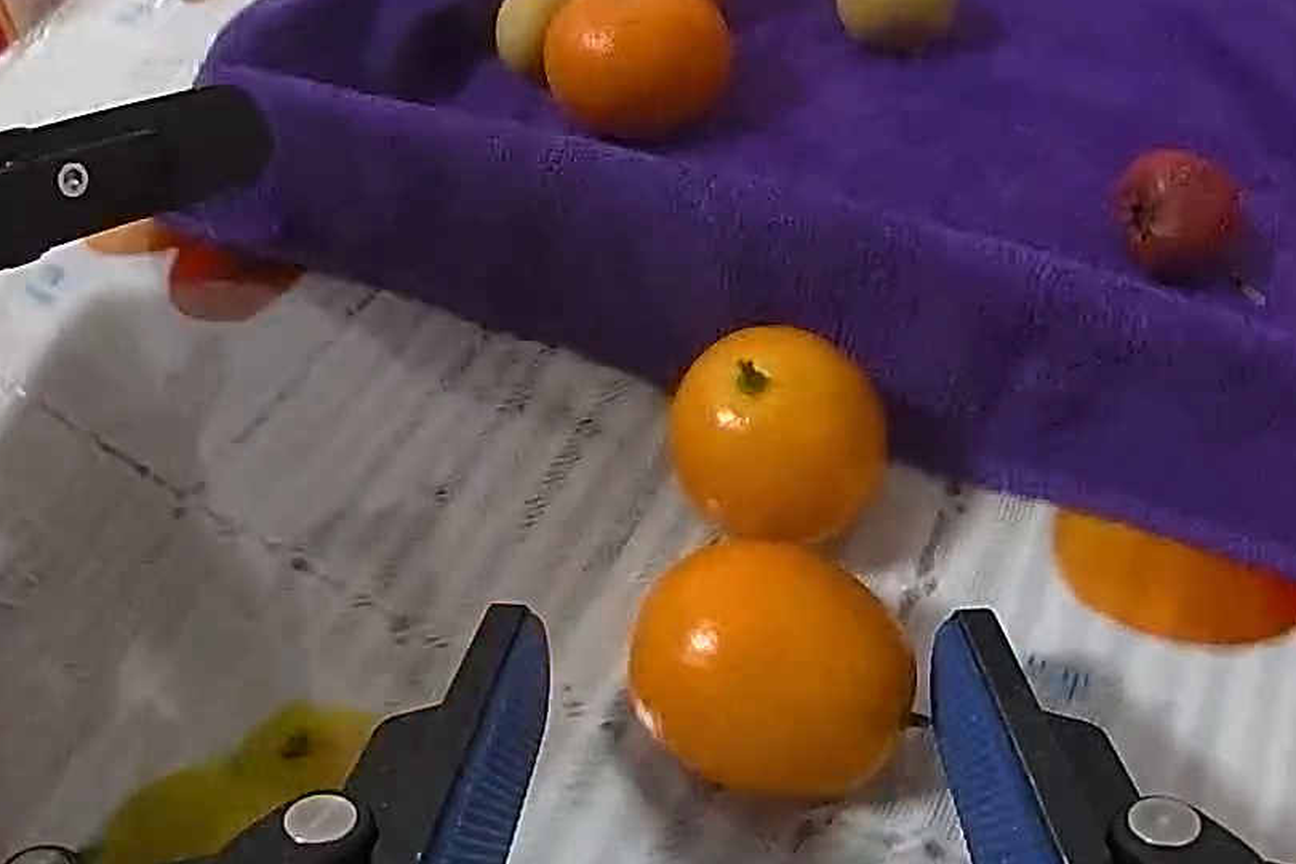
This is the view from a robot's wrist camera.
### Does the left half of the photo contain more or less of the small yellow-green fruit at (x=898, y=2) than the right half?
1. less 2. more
1

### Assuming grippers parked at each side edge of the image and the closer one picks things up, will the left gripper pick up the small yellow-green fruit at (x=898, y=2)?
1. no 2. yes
1

